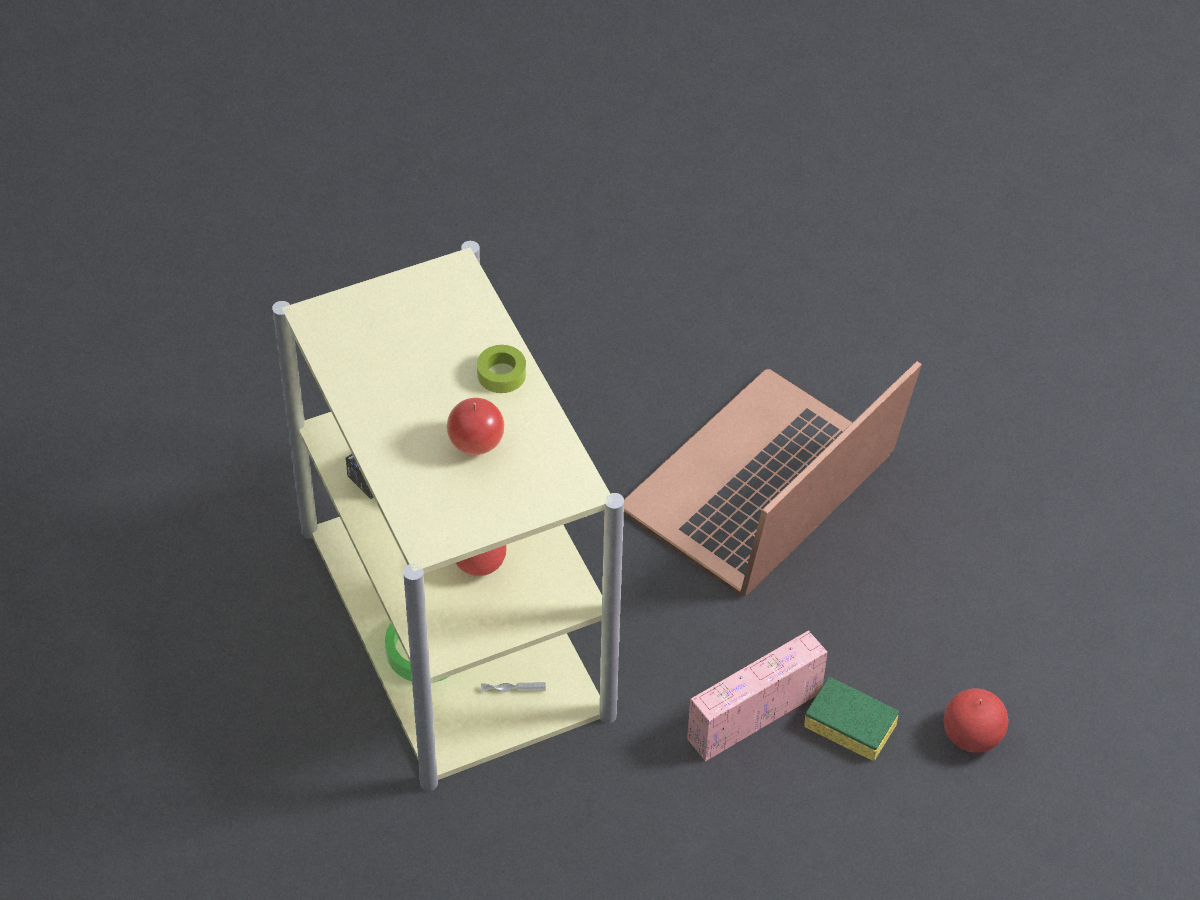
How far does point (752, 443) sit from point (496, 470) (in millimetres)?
641

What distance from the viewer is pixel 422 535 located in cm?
274.2

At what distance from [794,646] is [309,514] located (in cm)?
63.3

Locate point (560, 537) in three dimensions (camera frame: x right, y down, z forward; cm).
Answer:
(-4.6, 10.2, 300.2)

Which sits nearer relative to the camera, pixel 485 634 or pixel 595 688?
pixel 485 634

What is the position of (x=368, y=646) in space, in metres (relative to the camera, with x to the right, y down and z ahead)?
(-0.282, 0.240, 3.156)

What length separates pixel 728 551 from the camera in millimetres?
3249

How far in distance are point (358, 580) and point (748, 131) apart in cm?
95.4

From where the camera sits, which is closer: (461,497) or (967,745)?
(461,497)

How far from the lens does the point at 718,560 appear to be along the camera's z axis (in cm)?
324.1

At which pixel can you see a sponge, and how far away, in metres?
(851,718), 3.077 metres

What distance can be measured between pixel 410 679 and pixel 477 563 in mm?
261

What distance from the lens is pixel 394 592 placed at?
295.1cm

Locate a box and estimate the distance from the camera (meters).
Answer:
(756,695), 3.031 meters

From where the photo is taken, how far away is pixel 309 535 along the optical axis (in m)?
3.263

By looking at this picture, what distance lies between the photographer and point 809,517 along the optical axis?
127.03 inches

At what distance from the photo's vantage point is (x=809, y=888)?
297.1 centimetres

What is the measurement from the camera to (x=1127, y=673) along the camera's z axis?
3159mm

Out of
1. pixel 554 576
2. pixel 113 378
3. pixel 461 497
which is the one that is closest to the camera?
pixel 461 497
